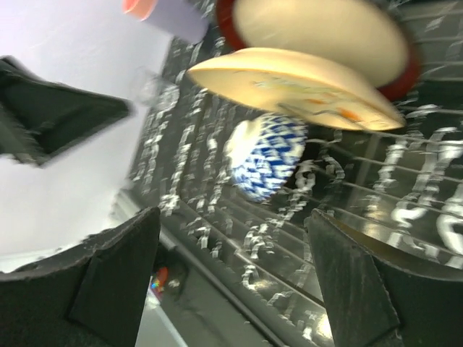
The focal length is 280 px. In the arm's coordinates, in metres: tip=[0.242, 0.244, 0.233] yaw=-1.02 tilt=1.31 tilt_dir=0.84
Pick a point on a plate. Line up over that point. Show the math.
Plate: pixel (302, 75)
Where the gripper would land: (387, 239)
Gap right in the image ≈ 0.028 m (as if seen from straight overhead; perspective puts the point's pixel left of the landing spot)
Gap up in the image ≈ 0.088 m
Image right, in the arm's axes = (cos(yaw), sin(yaw)) = (cos(-1.02), sin(-1.02)) = (0.523, -0.852)
Image up, in the arm's axes = (-sin(yaw), cos(yaw)) = (0.852, 0.523)
Move = gap right · image right + gap up · image up = 0.028 · (0.523, -0.852) + 0.088 · (0.852, 0.523) = (0.090, 0.022) m
Target = tip + move = (0.242, 0.244) + (0.090, 0.022) = (0.332, 0.266) m
Length of the move = √(0.090² + 0.022²) = 0.093 m
Lined up already (within 0.02 m)? 0.093 ≥ 0.02, so no
